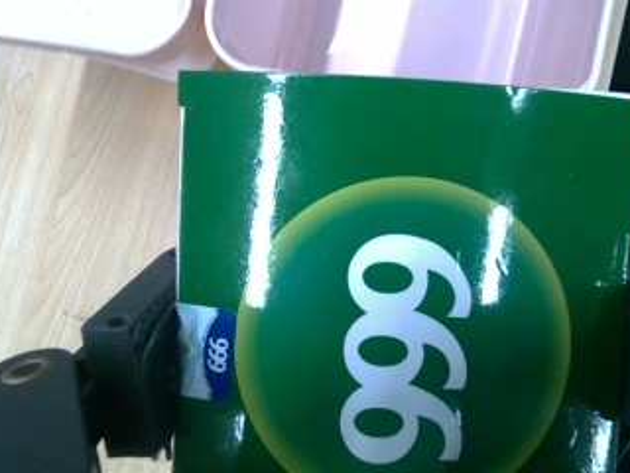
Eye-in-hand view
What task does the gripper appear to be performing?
The gripper appears to be grasping or handling a packaged item near some plastic containers.
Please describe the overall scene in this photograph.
A glossy green package bearing large white digits inside a round emblem fills much of the view, with a black gripper jaw at its left side. Behind it are pale, open plastic containers, and a light wood-grain surface is visible on the left. Bright reflections of overhead lighting appear on the package.
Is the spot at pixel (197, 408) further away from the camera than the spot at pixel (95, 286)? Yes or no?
No
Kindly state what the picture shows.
The picture shows a close view of a shiny green package beside a black gripper jaw, with pale plastic containers and a wood-grain surface behind it.
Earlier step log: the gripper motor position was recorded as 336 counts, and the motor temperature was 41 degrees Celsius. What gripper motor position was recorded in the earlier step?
336 counts
